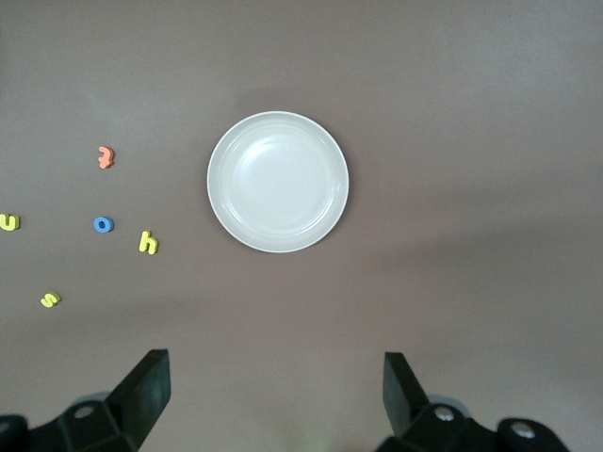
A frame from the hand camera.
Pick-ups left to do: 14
Operator: What distance is the beige plate at pixel (277, 183) from the camera at?
Robot: 52.9 cm
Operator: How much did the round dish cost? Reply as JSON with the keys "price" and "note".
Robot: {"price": null, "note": "I can't tell the price from the photo."}
Operator: Report the depth value at point (73, 115).
Robot: 51.8 cm
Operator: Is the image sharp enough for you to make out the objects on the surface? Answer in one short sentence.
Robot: Yes, the objects on the surface look clear enough to make out.
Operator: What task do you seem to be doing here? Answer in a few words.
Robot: Possibly putting letters on a plate.
Operator: I'd like to know which is nearer the camera: point (148, 48) or point (366, 364).
Robot: Point (148, 48)
Operator: closest to cam between point (171, 36) and point (465, 392)?
Robot: Point (171, 36)
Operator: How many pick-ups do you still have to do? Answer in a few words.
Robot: 14 pick-ups.
